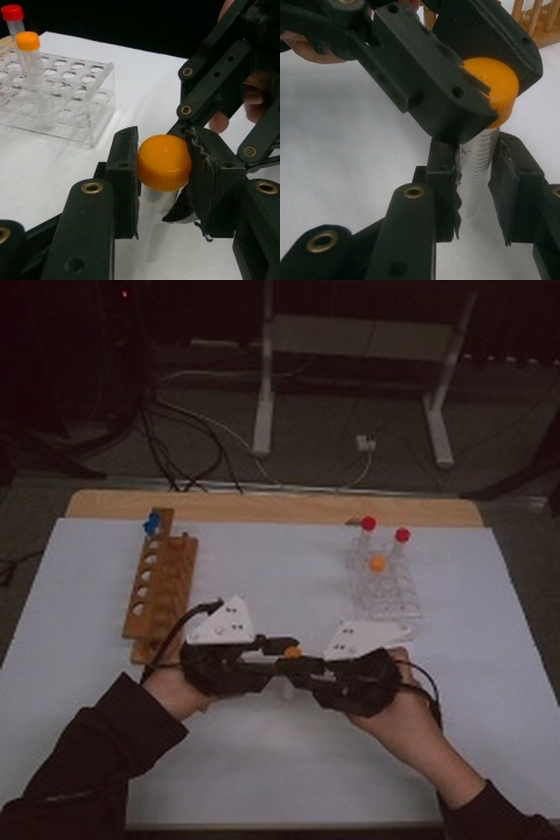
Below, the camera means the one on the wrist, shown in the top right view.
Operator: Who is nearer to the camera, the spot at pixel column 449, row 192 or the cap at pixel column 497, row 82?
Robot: The spot at pixel column 449, row 192
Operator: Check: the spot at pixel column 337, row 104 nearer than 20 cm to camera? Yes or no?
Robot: No
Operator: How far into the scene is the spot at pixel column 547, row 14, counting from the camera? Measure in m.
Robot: 0.302 m
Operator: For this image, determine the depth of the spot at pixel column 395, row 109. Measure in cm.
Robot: 27.8 cm
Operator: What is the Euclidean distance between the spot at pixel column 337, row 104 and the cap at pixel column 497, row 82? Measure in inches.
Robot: 8.6 in
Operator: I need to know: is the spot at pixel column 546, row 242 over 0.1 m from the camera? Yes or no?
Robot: No
